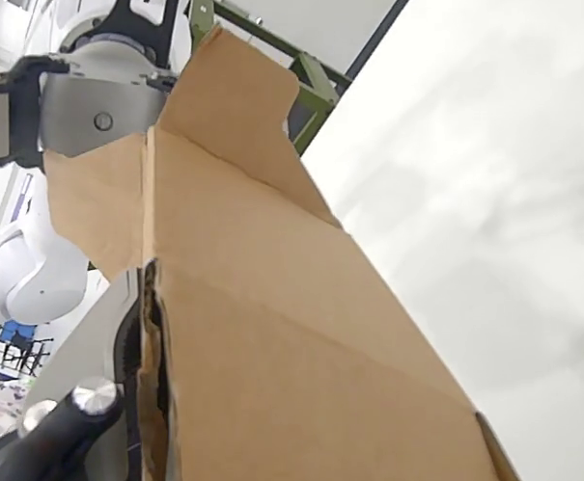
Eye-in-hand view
Using depth, how far is the point at (227, 271) from the point at (317, 267)?
(A) 0.031 m
(B) 0.052 m

(A) 0.031 m

At what distance from the camera does the point at (359, 45) appear?
(A) 2.067 m
(B) 0.958 m
(C) 1.407 m
(D) 0.653 m

(C) 1.407 m

How far back from the point at (317, 267) is the point at (372, 123) along the optical axis?
(A) 0.865 m
(B) 0.406 m

(B) 0.406 m

Distance of the point at (88, 412) from the lens?
(A) 0.042 m
(B) 0.071 m
(C) 0.122 m

(B) 0.071 m

Compute the depth of the point at (227, 271) in camera coordinates.
(A) 0.166 m
(B) 0.091 m

(B) 0.091 m

From this vantage point, how far off is the point at (401, 348)?
(A) 0.109 m
(B) 0.211 m

(A) 0.109 m

Is the camera more than 0.08 m away from the point at (58, 119)?
(A) No
(B) Yes

(B) Yes

How far is the point at (88, 412) located from the point at (401, 348)?
(A) 0.069 m
(B) 0.035 m
(C) 0.018 m

(A) 0.069 m

